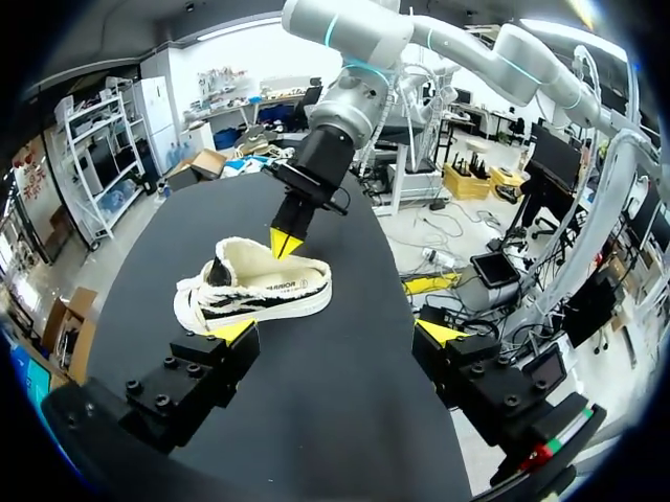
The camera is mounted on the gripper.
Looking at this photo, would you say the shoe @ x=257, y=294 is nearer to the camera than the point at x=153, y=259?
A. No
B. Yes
B
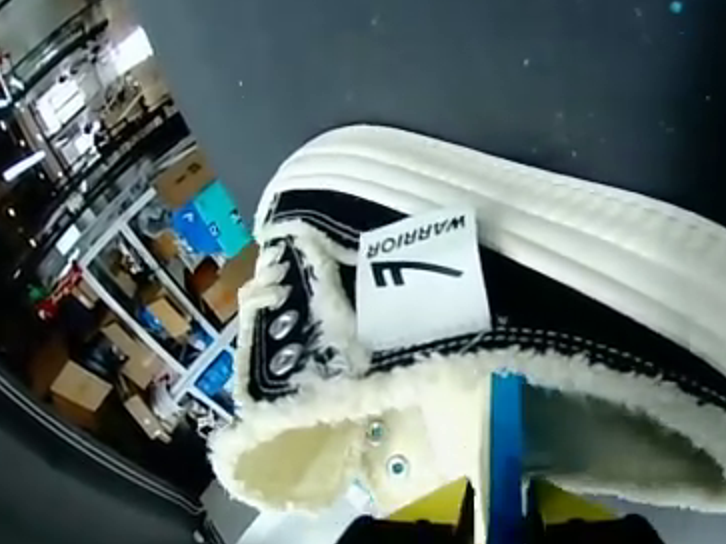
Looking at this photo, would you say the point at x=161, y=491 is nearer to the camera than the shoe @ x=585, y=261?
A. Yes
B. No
B
